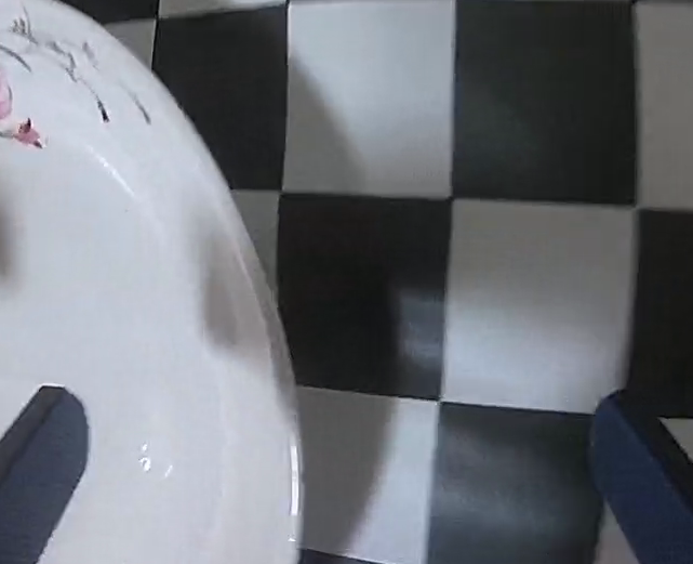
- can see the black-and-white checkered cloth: Yes
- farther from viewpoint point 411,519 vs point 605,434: Point 411,519
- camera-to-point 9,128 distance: 179 millimeters
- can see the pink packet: No
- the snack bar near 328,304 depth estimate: No snack bar visible
